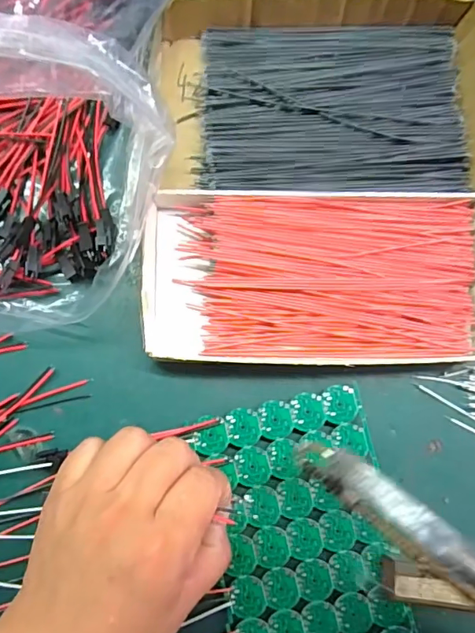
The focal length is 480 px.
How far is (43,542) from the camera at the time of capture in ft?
0.662

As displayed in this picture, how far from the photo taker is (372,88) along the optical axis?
293 millimetres

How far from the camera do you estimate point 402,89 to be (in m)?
0.294

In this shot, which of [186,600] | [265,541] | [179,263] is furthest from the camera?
[179,263]

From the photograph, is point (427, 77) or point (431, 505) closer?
point (431, 505)

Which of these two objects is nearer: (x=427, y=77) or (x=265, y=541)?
(x=265, y=541)

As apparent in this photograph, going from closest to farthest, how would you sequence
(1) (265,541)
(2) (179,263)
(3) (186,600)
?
1. (3) (186,600)
2. (1) (265,541)
3. (2) (179,263)

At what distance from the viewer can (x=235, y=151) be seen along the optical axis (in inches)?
11.16

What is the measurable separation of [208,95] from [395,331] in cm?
17.0

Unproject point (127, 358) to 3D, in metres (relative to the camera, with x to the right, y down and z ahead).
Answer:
(-0.063, 0.025, 0.271)

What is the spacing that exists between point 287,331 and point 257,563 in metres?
0.127

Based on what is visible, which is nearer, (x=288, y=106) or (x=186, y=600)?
(x=186, y=600)

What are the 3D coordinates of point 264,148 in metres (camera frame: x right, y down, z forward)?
(0.015, -0.095, 0.286)

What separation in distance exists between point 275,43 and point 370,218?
0.384 ft

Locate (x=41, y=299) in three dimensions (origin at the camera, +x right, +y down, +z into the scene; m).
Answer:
(-0.113, -0.009, 0.271)

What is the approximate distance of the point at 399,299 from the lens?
0.273 meters

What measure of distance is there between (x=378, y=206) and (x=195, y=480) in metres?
0.180

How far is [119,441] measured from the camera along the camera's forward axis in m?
0.218

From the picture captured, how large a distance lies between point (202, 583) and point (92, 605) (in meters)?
0.055

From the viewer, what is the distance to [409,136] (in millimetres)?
290

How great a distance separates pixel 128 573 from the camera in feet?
0.594

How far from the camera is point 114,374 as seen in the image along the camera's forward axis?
0.269 meters

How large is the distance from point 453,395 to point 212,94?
22.0 centimetres
